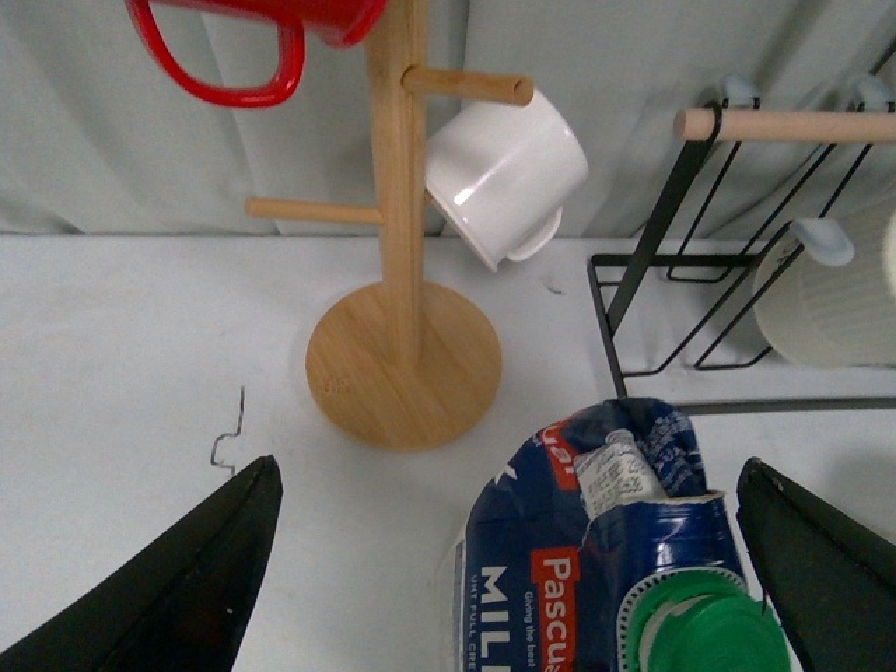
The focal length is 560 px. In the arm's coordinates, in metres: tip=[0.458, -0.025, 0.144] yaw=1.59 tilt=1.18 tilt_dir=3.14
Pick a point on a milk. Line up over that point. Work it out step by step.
Milk: pixel (601, 559)
Spot straight below the gripper: (447, 610)
Offset right in the image ~ 0.028 m
Offset up in the image ~ -0.008 m (measured parallel to the ground, though from here the point appears above the landing spot)
Image right, in the arm's axes = (cos(yaw), sin(yaw)) = (cos(1.59), sin(1.59)) = (-0.019, 1.000)
Image up, in the arm's axes = (-sin(yaw), cos(yaw)) = (-1.000, -0.019)
Move = offset right * image right + offset up * image up = 0.028 * (-0.019, 1.000) + (-0.008) * (-1.000, -0.019) = (0.007, 0.028) m
Target = tip + move = (0.458, -0.025) + (0.007, 0.028) = (0.465, 0.003) m
Distance to move = sqrt(0.007**2 + 0.028**2) = 0.029 m
Lined up before moving (within 0.02 m)? 0.029 >= 0.02, so no
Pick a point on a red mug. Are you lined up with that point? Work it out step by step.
Red mug: pixel (291, 56)
Spot straight below the gripper: (447, 610)
Offset right in the image ~ -0.056 m
Offset up in the image ~ 0.117 m
Image right, in the arm's axes = (cos(yaw), sin(yaw)) = (cos(1.59), sin(1.59)) = (-0.019, 1.000)
Image up, in the arm's axes = (-sin(yaw), cos(yaw)) = (-1.000, -0.019)
Move = offset right * image right + offset up * image up = -0.056 * (-0.019, 1.000) + 0.117 * (-1.000, -0.019) = (-0.116, -0.058) m
Target = tip + move = (0.458, -0.025) + (-0.116, -0.058) = (0.342, -0.083) m
Distance to move = sqrt((-0.116)**2 + (-0.058)**2) = 0.130 m
Lined up (within 0.02 m)? 0.130 >= 0.02, so no
